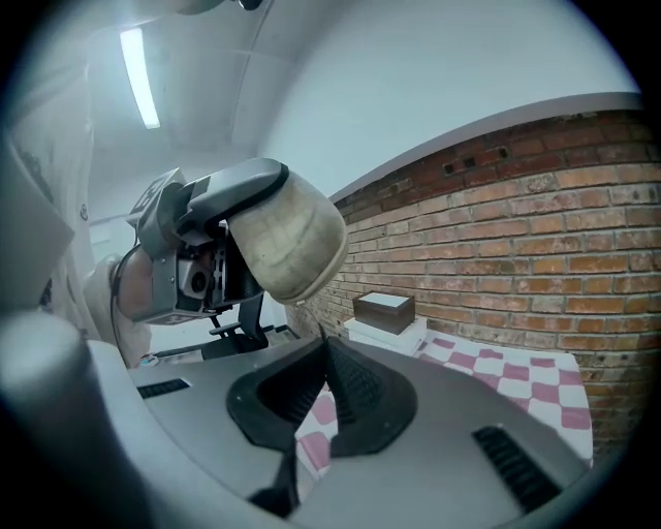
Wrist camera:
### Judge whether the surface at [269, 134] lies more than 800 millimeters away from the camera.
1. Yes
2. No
1. Yes

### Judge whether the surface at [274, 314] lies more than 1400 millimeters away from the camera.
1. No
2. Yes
2. Yes

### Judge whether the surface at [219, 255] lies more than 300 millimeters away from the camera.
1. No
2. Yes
1. No

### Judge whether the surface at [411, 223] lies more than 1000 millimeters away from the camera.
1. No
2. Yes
1. No

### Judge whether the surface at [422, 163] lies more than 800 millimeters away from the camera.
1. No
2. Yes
1. No

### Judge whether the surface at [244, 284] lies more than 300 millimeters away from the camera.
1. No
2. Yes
1. No

